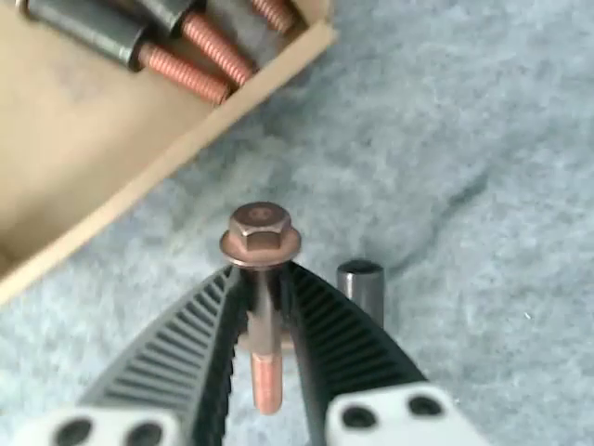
Find the distance between the spot at pixel (33, 405) and the camera. Use cm. Format: JSON Answer: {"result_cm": 20.4}
Say whether the spot at pixel (86, 322) sits closer to the lens than the spot at pixel (489, 44) does. Format: JSON Answer: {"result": false}
Estimate depth: the spot at pixel (457, 384). Use cm. Format: JSON Answer: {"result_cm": 17.7}
Depth to the spot at pixel (418, 338), please. Use cm. Format: JSON Answer: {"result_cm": 17.2}
